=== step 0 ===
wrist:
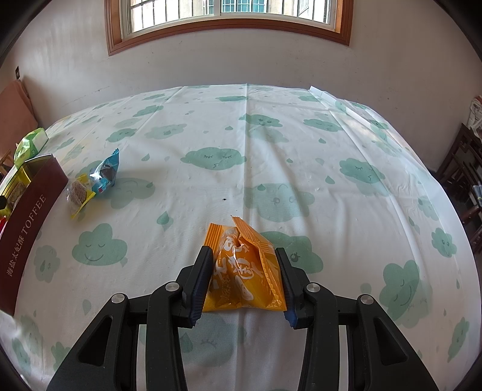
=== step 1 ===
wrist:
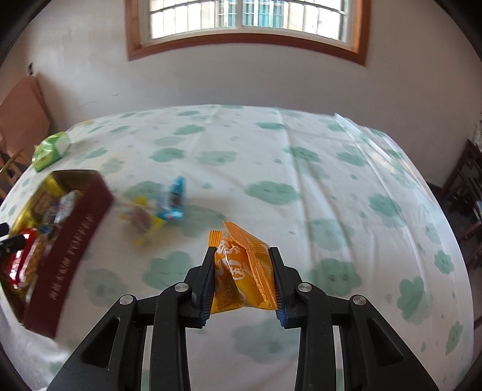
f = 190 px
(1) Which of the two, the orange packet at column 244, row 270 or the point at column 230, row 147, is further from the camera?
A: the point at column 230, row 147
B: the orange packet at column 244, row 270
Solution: A
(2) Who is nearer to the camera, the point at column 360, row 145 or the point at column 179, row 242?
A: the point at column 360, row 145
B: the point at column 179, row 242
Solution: B
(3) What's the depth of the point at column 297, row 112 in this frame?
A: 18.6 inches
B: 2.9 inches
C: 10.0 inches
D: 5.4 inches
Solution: A
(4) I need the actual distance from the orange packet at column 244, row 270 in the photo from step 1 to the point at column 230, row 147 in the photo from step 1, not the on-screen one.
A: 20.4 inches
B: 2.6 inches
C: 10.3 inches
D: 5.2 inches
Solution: C
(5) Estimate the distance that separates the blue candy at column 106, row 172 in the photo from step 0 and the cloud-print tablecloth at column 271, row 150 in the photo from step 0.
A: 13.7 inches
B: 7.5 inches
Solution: B
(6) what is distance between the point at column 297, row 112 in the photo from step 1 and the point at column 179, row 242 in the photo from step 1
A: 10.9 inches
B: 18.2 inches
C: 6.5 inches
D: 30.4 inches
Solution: B
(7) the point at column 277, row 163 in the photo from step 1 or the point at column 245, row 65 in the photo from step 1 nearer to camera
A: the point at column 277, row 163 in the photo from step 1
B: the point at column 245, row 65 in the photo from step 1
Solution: A
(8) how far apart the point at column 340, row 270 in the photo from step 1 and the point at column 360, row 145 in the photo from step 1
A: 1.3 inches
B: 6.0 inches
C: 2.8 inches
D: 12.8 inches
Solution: D
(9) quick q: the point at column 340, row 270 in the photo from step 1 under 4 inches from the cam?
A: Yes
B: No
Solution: B
